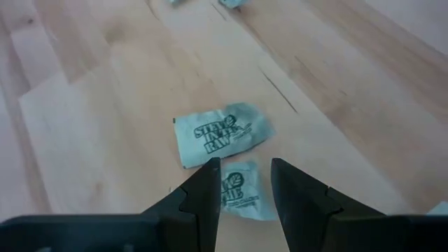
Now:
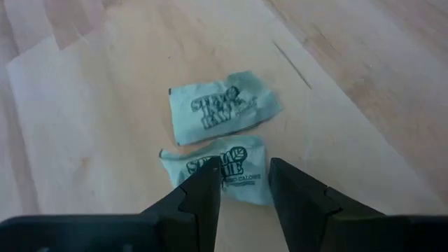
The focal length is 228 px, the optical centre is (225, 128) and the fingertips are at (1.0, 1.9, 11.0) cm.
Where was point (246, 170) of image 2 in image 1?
[245, 193]
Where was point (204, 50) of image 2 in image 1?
[203, 82]
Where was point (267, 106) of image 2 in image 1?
[261, 131]
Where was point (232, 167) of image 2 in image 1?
[232, 193]
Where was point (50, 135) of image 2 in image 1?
[64, 163]
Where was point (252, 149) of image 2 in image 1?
[248, 172]
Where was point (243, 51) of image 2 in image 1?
[237, 82]
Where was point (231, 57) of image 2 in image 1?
[226, 87]
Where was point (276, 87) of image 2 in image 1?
[268, 113]
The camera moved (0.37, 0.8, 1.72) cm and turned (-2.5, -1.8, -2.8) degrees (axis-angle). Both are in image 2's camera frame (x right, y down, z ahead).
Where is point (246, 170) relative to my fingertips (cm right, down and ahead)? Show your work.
Match in image 1: (245, 193)
Lens distortion: small, but the parallax is too slight for a reliable depth
Estimated depth ≈ 10.4 cm
Right of the camera = (x - centre x) · depth / focal length = (246 - 225) · 10.4 / 228 = 1.0 cm
Down from the camera = (y - centre y) · depth / focal length = (170 - 128) · 10.4 / 228 = 1.9 cm
Offset = (right, down, depth) - fingertips = (1.0, 1.9, 10.4) - (1.0, 1.9, 11.0) = (0.0, 0.0, -0.6) cm
Would closing now pinch that exact spot? yes
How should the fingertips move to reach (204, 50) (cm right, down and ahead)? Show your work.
Match in image 1: (203, 82)
Lens distortion: small
Without the rotation = (203, 82) rotated by (2.5, 1.8, 2.8) degrees = (213, 71)
Shift in y = 71 - 50 = 21 px
Pixels from centre = 71 - 128 = -57 px
Depth = (focal length · move down - pixels from centre · move ahead) / shift = (228 · 0.8 - (-57) · 1.72) / 21 = (182.4 - (-98.04)) / 21 = 280.44 / 21 = 13.4 cm
Right of the camera = (x - centre x) · depth / focal length = (204 - 225) · 13.4 / 228 = -1.2 cm
Down from the camera = (y - centre y) · depth / focal length = (50 - 128) · 13.4 / 228 = -4.6 cm
Offset = (right, down, depth) - fingertips = (-1.2, -4.6, 13.4) - (1.0, 1.9, 11.0) = (-2.2, -6.5, 2.4) cm
Would closing now pinch that exact spot? no
